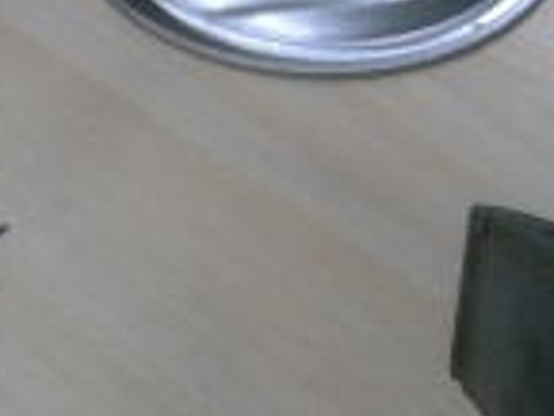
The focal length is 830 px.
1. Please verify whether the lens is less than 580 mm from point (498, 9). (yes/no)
yes
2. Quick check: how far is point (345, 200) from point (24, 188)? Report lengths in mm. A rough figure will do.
77 mm
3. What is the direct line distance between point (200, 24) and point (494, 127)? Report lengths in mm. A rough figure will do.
80 mm
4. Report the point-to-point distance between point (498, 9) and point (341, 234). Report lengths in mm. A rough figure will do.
84 mm
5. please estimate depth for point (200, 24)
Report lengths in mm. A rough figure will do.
225 mm
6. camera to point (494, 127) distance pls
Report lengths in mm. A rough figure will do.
217 mm
